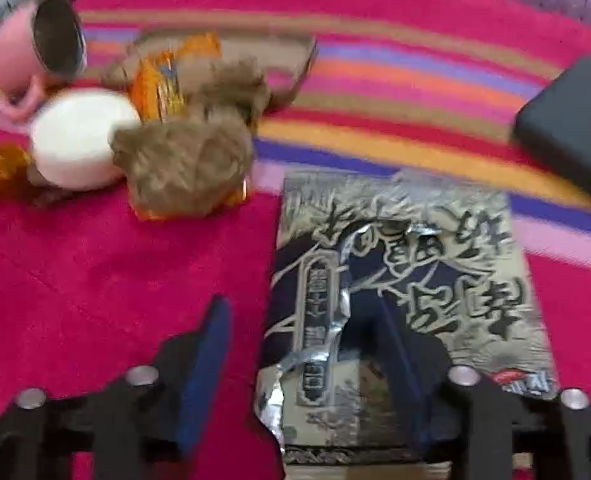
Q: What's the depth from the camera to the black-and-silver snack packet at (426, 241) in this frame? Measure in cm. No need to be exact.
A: 13 centimetres
